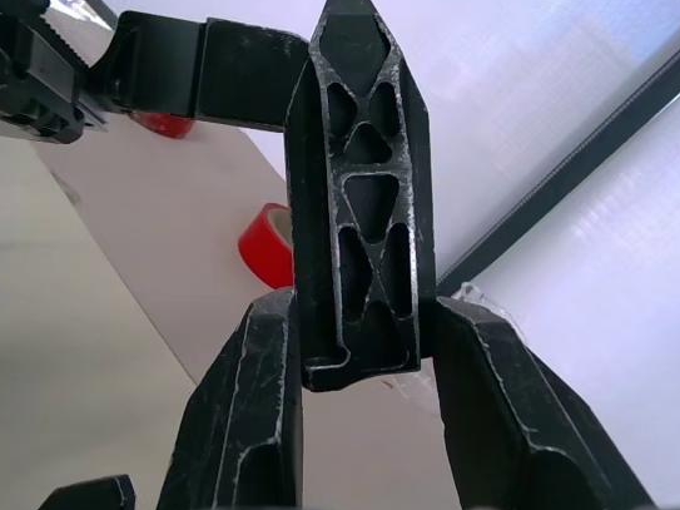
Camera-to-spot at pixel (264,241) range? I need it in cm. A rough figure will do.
48
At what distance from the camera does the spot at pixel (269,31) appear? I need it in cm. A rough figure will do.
12
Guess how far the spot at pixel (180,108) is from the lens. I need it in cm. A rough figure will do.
13
